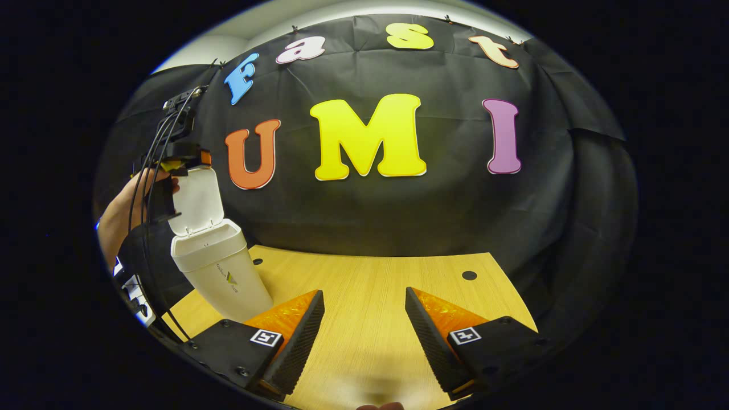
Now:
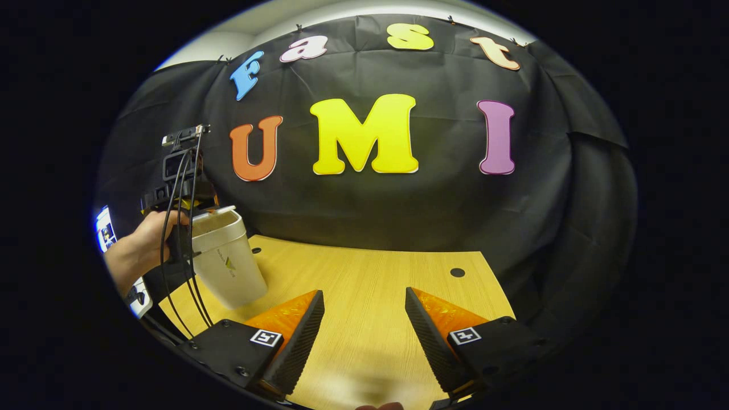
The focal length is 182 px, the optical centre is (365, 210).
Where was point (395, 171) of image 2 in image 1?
[402, 174]
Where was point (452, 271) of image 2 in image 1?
[464, 274]
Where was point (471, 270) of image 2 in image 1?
[483, 272]
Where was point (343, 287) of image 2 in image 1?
[353, 294]
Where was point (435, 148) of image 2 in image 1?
[442, 149]
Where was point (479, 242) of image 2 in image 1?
[488, 243]
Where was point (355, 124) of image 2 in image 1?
[359, 126]
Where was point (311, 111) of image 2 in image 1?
[311, 114]
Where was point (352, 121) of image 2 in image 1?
[355, 123]
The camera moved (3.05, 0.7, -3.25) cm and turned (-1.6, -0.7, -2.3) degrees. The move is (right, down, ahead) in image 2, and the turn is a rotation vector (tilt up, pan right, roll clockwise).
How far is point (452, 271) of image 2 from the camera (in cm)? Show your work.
Match in image 1: (464, 274)
Lens distortion: too large to triangulate
Depth by eye ≈ 59.6 cm
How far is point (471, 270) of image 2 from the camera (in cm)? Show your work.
Match in image 1: (483, 272)
Lens distortion: too large to triangulate
Depth by eye ≈ 57.7 cm
